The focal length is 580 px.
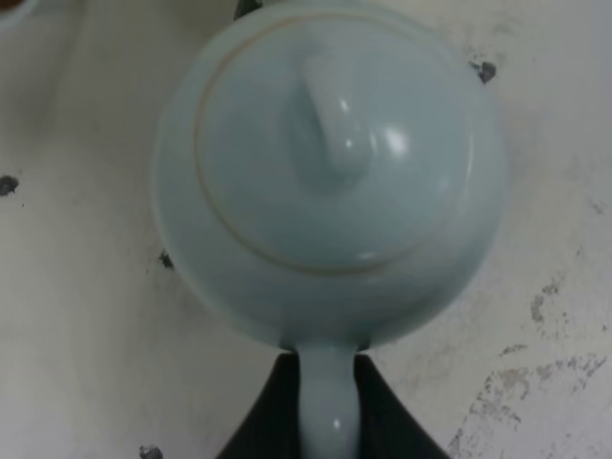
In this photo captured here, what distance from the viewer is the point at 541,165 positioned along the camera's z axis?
0.169m

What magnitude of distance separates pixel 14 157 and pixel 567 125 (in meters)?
0.178

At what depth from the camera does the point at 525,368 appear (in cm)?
18.1

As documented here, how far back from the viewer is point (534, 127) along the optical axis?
0.168 meters

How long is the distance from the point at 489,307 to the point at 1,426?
18.7 cm

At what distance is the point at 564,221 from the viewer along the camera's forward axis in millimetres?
171

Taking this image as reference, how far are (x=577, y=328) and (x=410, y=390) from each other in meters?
0.054

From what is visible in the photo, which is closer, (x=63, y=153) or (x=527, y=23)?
(x=527, y=23)

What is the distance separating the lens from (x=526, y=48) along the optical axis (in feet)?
0.537

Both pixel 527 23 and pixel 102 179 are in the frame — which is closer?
pixel 527 23

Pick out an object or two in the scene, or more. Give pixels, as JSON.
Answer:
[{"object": "blue porcelain teapot", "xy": [330, 163]}]

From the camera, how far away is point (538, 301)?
0.177 meters

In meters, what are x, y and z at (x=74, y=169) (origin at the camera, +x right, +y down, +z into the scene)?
(-0.079, -0.019, 0.199)

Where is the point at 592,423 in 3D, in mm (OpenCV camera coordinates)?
(88, 60, 180)

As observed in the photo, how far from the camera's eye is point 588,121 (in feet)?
0.540

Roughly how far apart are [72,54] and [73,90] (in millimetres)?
11

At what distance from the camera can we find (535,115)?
0.547ft
